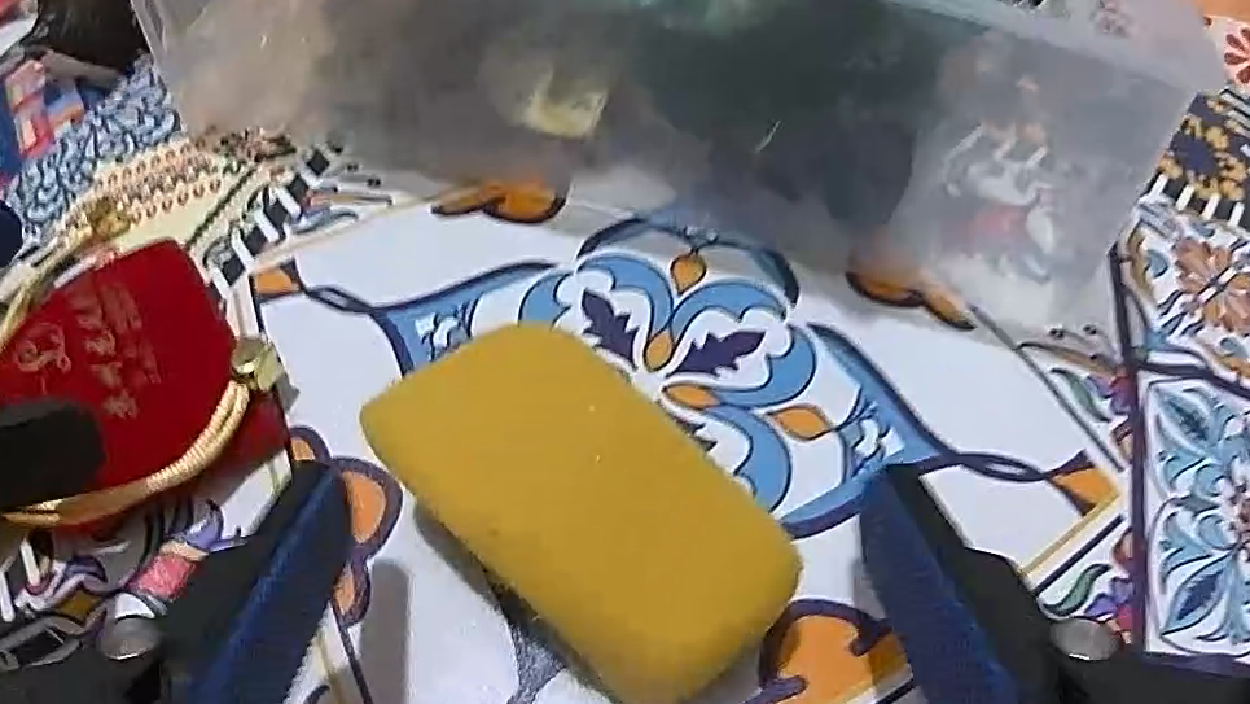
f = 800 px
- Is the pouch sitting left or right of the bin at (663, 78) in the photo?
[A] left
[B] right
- A
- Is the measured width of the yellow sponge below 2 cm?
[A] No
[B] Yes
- A
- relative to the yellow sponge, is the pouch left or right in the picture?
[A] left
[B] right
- A
